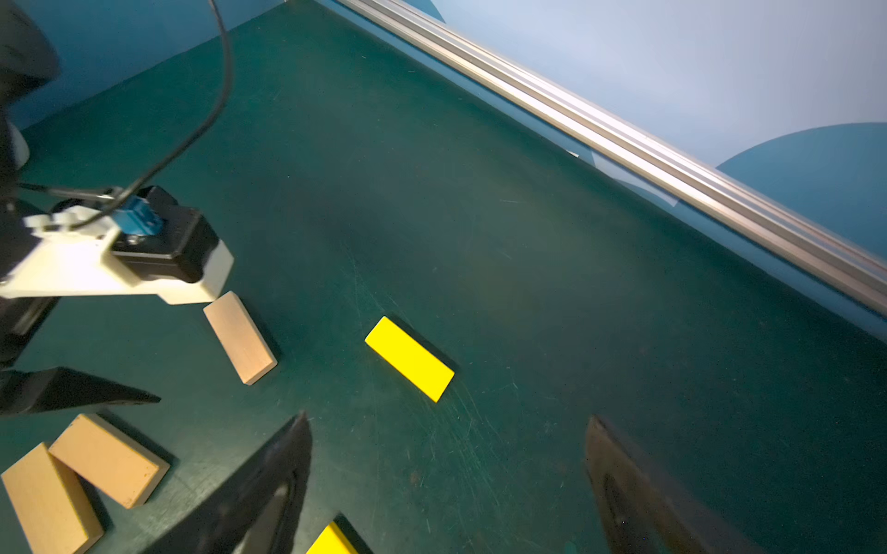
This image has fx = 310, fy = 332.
State the distance between the gripper fingertips and the yellow block at x=389, y=341. (in millimeters) Roughly is fine. Spell it out. Answer: Two hundred thirty-one millimetres.
